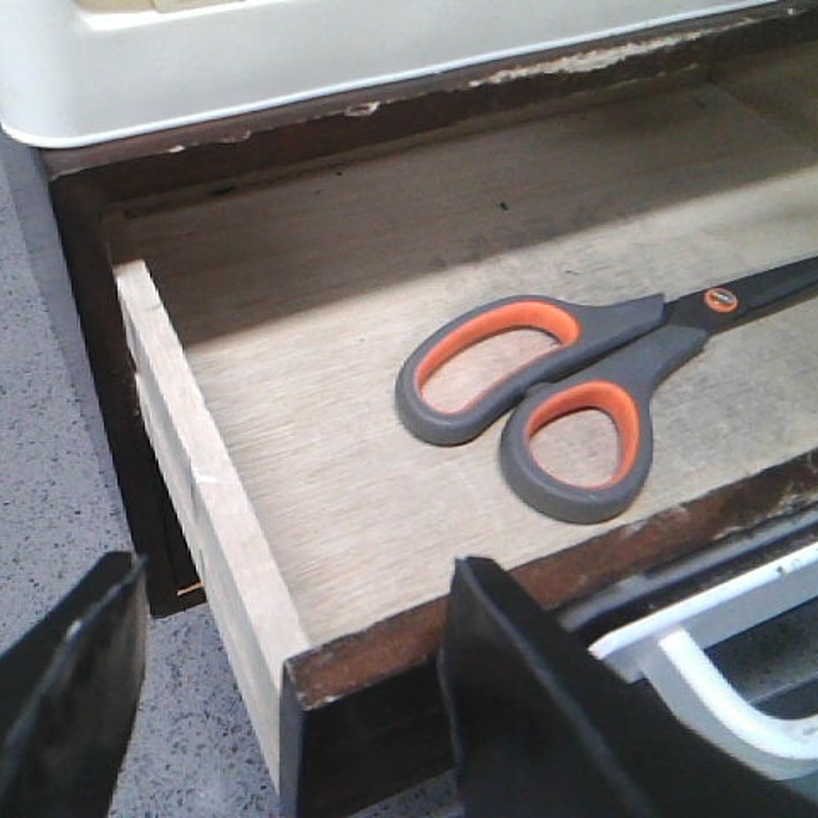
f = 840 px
In gripper-forward terms, how far away is the scissors from the tips? (Unit: cm) 14.5 centimeters.
Am I to the right of the scissors, meaning I should slide left? No.
